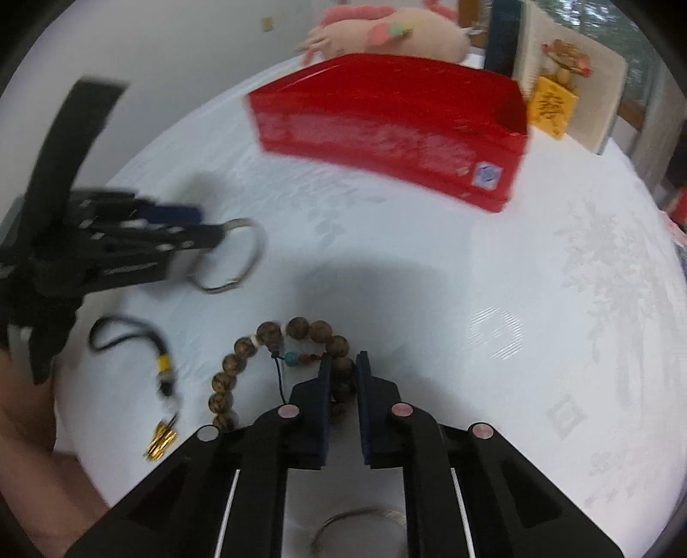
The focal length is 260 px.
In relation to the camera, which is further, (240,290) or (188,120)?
(188,120)

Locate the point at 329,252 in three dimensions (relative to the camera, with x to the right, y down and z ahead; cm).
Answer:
(-0.8, -2.5, 16.2)

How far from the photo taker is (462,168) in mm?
154

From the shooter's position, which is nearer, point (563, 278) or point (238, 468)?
point (238, 468)

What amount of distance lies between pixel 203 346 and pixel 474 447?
0.475 feet

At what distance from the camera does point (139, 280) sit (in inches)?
4.09

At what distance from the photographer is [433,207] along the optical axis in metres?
0.17

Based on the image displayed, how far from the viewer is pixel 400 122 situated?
0.15 m

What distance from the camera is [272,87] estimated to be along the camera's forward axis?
0.21m

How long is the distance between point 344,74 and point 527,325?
39.1 centimetres

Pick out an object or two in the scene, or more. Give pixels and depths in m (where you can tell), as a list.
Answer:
- black cord (112,335)
- red tin (386,137): 0.166 m
- beaded bracelet (241,356)
- tablecloth (515,257): 0.147 m
- plush toy (408,34)
- silver bangle (253,257)

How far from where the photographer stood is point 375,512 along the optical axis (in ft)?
0.29

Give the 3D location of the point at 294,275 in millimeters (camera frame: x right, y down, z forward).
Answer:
(-29, -10, 156)

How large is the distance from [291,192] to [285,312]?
0.11 metres

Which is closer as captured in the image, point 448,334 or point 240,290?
point 448,334

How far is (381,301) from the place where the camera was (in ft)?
0.47

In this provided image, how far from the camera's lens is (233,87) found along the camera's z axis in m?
0.47

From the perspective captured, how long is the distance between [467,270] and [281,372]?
0.12 metres
